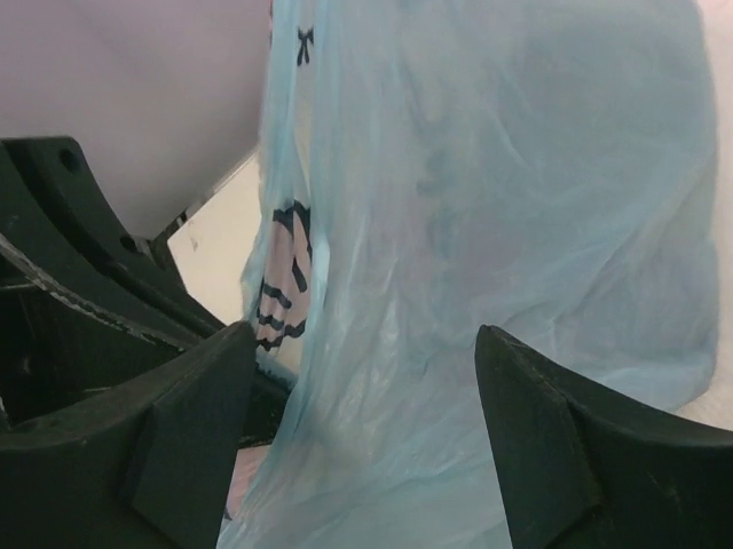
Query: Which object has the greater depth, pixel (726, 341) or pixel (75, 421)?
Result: pixel (726, 341)
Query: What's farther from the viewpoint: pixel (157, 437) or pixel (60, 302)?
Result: pixel (60, 302)
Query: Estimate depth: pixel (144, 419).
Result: 79mm
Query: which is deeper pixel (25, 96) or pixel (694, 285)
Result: pixel (25, 96)
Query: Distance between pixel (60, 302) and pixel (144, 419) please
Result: 75mm
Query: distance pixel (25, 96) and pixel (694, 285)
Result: 488mm
